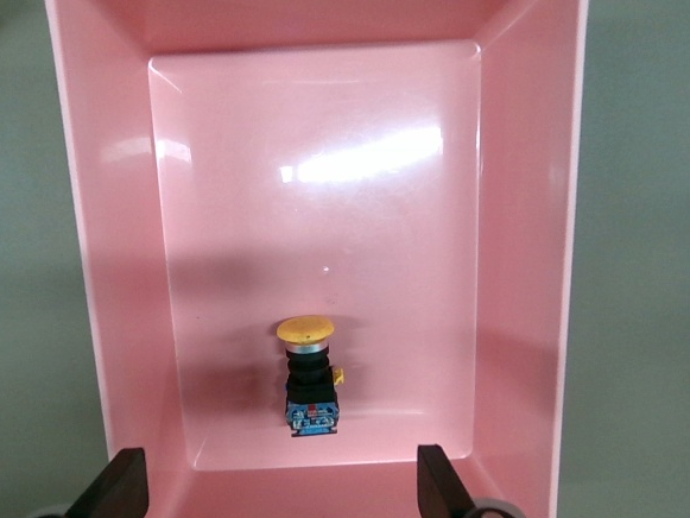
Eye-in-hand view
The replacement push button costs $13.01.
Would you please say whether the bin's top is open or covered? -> Open at the top
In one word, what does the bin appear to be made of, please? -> Plastic
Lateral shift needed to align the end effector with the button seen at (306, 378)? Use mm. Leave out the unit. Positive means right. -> 8
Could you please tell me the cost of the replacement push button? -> $13.01
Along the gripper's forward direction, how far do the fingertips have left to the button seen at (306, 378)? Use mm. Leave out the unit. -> 142
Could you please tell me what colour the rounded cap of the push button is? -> The rounded cap is yellow.
